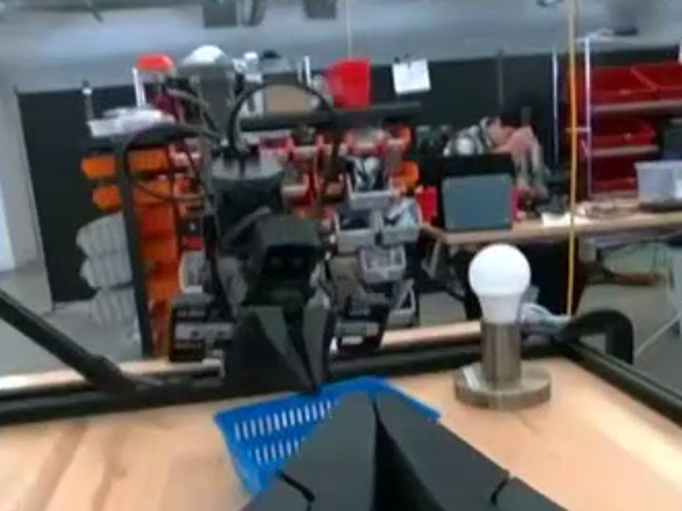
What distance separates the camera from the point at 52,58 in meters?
4.561

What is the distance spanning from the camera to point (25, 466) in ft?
1.918

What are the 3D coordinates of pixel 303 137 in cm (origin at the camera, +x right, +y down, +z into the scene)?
(-13.0, -39.9, 231.0)

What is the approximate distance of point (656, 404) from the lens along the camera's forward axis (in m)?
0.627

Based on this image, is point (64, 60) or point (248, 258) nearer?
point (248, 258)

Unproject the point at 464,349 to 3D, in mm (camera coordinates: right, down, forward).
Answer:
(142, 110, 780)

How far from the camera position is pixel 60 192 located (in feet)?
11.665

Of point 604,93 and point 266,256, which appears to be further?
point 604,93

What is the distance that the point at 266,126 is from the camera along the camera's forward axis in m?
2.273

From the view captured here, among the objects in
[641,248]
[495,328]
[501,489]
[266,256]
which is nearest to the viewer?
[501,489]

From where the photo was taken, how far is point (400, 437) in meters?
0.084

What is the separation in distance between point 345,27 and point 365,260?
2785 mm

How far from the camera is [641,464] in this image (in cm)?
52.4

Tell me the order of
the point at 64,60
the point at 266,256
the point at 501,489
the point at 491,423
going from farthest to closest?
the point at 64,60, the point at 491,423, the point at 266,256, the point at 501,489

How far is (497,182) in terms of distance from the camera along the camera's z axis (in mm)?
2249

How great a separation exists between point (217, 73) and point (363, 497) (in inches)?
27.05

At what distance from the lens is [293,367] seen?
481 mm

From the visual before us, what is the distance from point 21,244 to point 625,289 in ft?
12.724

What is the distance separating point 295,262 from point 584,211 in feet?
7.168

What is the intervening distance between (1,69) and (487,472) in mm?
5195

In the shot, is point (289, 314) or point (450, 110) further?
point (450, 110)

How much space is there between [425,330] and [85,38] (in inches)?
174.86

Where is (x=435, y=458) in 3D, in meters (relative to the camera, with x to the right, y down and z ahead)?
(0.011, 0.024, 0.078)
